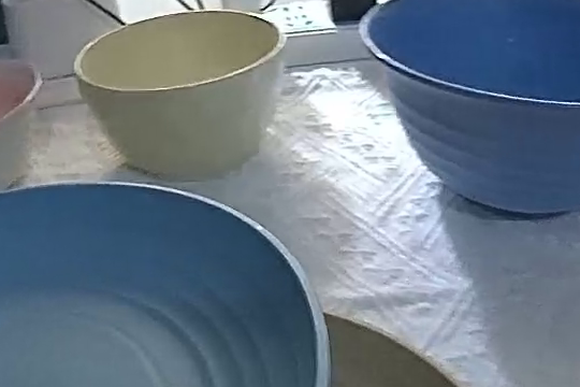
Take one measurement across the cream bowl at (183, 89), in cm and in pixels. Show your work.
Physical size ~ 10.4 cm
Edge pixels: (80, 90), (276, 98)
Apparent size = sqrt((276 - 80)**2 + (98 - 90)**2) = 196 px
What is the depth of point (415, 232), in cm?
31.0
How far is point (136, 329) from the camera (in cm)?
17.6
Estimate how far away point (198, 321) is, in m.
0.169
